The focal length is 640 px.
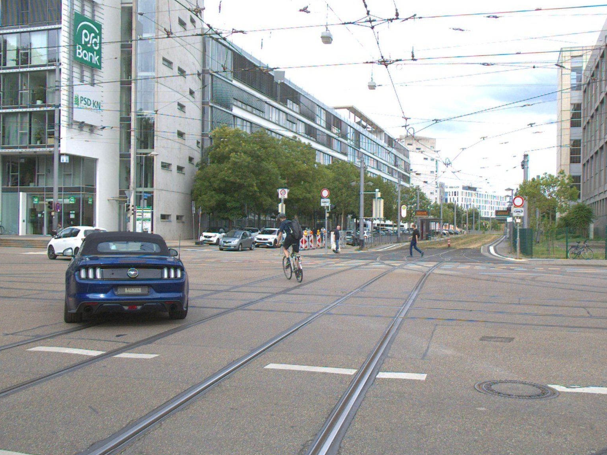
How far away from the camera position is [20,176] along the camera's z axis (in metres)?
56.2

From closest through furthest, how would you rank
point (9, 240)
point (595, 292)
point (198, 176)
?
point (595, 292) → point (9, 240) → point (198, 176)

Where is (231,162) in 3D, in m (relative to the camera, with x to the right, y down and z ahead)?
(-6.31, -5.49, 56.36)

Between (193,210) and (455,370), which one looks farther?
(193,210)

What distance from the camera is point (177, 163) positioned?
58503 millimetres

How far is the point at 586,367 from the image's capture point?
279 inches

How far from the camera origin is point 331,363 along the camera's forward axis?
7.28 metres

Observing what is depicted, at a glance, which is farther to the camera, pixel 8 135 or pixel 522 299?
pixel 8 135

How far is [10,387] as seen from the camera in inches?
245

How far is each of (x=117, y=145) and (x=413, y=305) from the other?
4939cm

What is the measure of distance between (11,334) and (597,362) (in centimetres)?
772

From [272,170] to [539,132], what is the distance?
32853 mm

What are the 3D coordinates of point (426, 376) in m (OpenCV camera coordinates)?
(1.27, 1.47, 6.59)

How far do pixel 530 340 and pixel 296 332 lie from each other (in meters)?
3.34

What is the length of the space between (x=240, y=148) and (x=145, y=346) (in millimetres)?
50249

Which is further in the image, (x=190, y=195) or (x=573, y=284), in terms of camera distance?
(x=190, y=195)

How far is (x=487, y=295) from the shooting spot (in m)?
15.3

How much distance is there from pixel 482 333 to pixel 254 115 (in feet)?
232

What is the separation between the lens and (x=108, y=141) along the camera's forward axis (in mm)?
56621

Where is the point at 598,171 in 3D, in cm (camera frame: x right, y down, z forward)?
(3332, -609, 7178)

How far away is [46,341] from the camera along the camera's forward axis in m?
8.53

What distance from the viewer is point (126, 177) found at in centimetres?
5941

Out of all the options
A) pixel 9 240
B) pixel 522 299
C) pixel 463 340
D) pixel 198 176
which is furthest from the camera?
pixel 198 176
